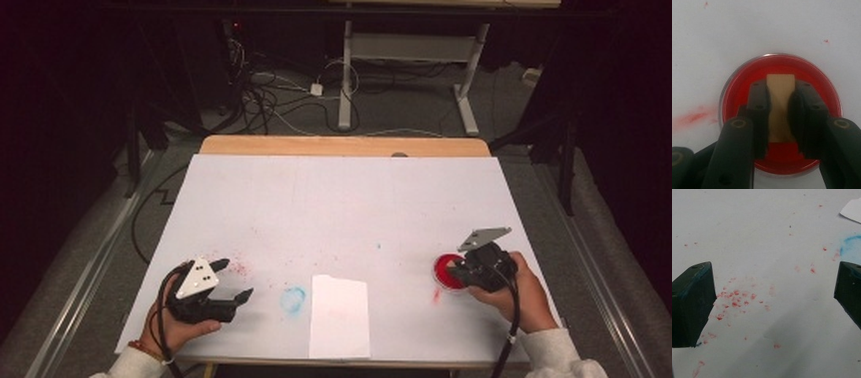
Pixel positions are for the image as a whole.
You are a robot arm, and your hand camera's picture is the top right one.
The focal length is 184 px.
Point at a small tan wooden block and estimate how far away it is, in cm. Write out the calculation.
Location: (780, 106)
Edges: (781, 74), (781, 142)
Apparent size = 142 - 74 = 68 px
Physical size ≈ 3.4 cm
Depth = focal length * physical size / apparent size = 184 * 3.4 / 68 = 9.2 cm
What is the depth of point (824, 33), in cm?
15.1
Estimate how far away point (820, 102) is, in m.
0.079
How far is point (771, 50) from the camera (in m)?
0.142
